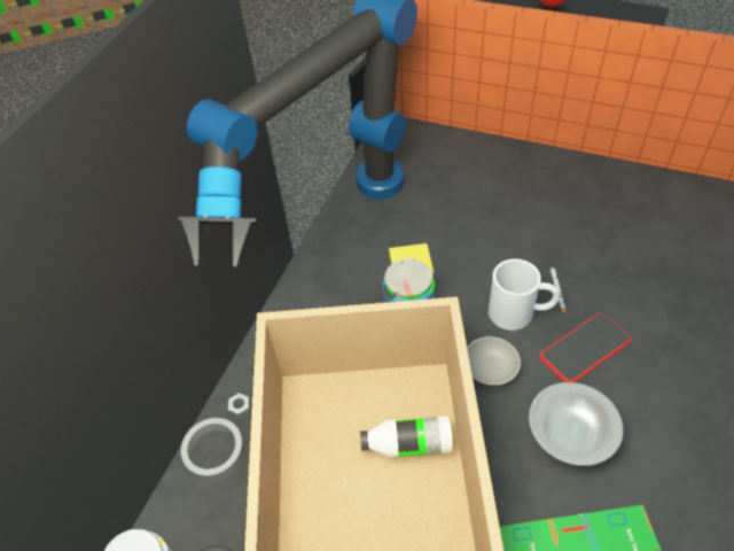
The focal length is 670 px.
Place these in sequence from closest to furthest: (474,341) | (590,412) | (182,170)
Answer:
(590,412) < (474,341) < (182,170)

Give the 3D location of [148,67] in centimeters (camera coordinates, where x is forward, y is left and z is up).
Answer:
(126.8, 41.4, 39.5)

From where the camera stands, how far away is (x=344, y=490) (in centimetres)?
100.4

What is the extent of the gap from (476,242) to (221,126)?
1.749ft

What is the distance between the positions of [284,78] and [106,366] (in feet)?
2.35

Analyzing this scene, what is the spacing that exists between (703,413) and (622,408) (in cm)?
12.0

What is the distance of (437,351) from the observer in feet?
3.61

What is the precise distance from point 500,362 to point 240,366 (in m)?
0.44

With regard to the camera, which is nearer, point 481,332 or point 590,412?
point 590,412

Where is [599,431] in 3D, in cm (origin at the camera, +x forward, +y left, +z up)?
(103.7, -35.3, -23.6)

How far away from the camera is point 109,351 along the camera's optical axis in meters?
1.38

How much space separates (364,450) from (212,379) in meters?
0.94

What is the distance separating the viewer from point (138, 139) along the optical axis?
129.3 centimetres

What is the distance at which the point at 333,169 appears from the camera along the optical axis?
2.69 meters

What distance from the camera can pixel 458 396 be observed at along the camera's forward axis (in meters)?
0.99

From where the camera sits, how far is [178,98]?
54.36 inches

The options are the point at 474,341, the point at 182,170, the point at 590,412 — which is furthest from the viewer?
the point at 182,170

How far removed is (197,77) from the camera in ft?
4.68

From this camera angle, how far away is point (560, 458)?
97.8 centimetres

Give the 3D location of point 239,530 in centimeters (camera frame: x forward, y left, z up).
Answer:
(97.8, 18.6, -37.2)

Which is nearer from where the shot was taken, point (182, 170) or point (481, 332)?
point (481, 332)

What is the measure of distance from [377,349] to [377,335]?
0.129ft
